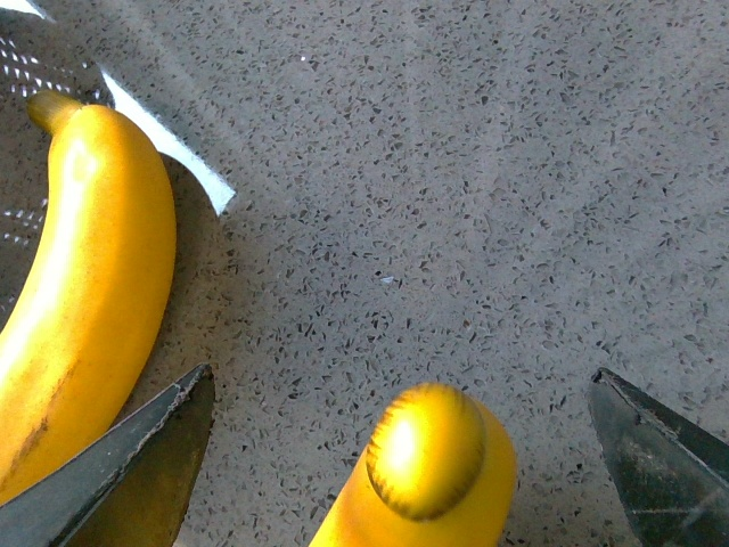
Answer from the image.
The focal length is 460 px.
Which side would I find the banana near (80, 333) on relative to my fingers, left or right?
left
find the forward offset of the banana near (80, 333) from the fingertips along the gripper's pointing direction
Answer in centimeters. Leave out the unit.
3
